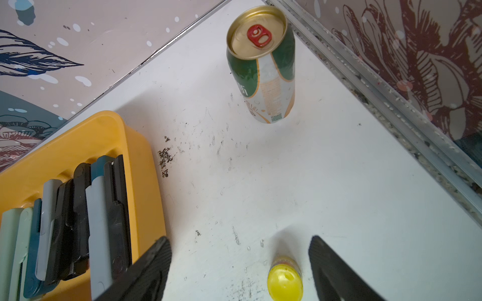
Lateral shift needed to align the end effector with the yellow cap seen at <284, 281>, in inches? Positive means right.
+1.6

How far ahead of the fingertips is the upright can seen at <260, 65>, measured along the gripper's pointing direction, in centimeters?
9.6

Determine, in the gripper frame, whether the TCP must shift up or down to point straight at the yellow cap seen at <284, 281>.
down

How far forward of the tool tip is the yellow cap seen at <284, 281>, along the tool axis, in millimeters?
28

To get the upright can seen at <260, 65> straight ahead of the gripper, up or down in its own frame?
up

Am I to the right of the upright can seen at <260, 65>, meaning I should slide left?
no

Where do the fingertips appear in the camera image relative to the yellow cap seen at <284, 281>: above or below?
above

